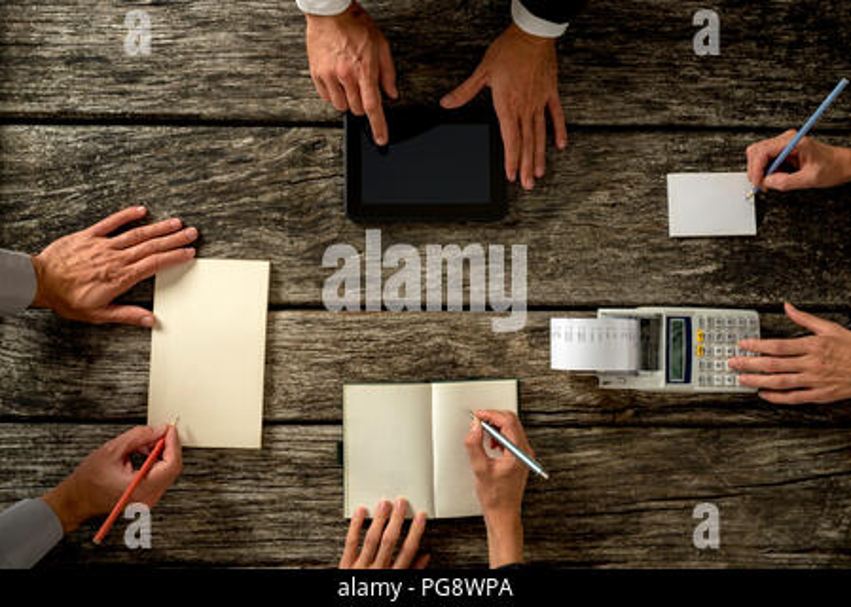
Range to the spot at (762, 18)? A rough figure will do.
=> Its depth is about 1109 mm.
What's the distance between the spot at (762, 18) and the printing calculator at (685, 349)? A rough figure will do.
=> I get 423 mm.
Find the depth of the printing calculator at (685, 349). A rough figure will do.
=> It's about 1065 mm away.
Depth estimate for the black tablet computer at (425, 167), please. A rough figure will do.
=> About 1073 mm.
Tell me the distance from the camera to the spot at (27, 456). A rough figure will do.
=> Maybe 1069 mm.
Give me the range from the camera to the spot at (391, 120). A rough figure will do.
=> Roughly 1079 mm from the viewpoint.
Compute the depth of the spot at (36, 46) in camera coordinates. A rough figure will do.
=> Looks like 1087 mm.
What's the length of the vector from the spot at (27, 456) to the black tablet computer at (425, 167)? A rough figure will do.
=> Just about 585 mm.
